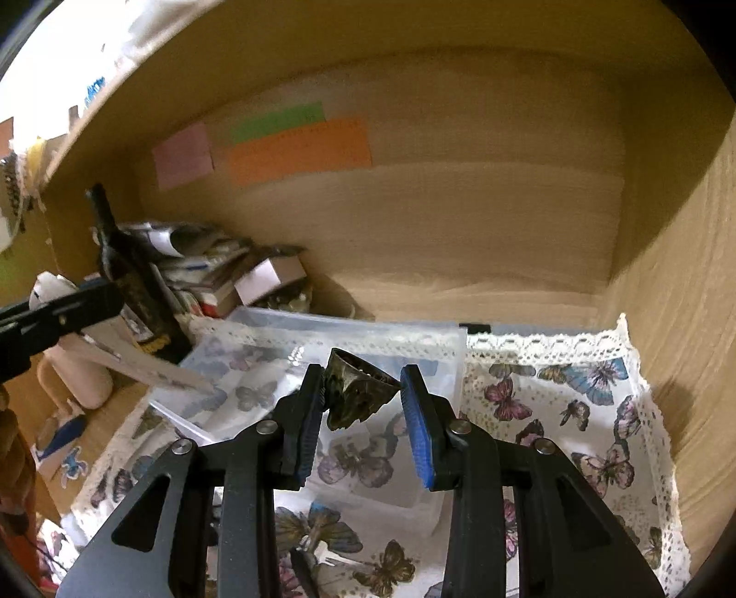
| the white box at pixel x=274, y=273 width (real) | 3.9 centimetres |
